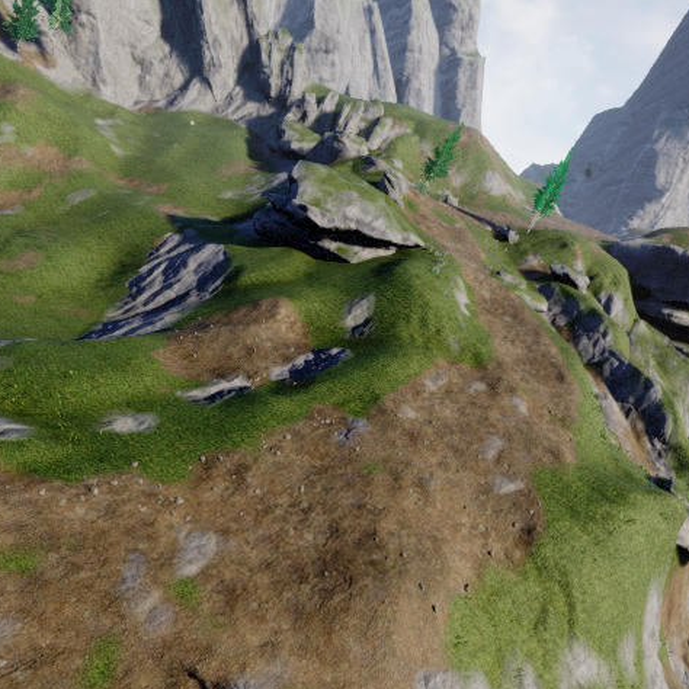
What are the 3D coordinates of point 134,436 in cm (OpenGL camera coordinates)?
(-960, -421, -2063)

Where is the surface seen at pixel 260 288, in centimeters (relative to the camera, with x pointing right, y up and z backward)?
(-668, 443, -3647)

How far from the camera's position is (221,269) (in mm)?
39510

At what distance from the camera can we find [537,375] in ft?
111

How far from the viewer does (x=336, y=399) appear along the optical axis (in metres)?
25.8

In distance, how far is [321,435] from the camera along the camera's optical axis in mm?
23038

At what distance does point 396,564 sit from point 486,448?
10.0 meters

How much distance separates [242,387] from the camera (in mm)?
26338

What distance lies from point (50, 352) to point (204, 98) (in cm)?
6789

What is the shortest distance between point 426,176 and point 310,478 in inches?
2186

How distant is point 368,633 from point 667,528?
62.0 ft

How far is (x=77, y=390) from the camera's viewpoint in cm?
2261

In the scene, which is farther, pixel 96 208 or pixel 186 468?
pixel 96 208

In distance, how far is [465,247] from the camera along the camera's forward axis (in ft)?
165

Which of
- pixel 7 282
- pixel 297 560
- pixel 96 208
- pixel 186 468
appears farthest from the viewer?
pixel 96 208

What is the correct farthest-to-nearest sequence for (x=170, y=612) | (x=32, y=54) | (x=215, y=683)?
(x=32, y=54)
(x=170, y=612)
(x=215, y=683)

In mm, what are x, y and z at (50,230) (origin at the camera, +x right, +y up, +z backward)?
(-29776, 11538, -45211)

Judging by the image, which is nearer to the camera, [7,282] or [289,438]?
[289,438]

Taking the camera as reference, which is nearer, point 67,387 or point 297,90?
point 67,387

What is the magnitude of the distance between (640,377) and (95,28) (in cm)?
8598

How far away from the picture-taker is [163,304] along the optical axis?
3820cm

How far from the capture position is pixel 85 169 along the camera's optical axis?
54.9m

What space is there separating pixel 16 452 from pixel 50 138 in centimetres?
5422
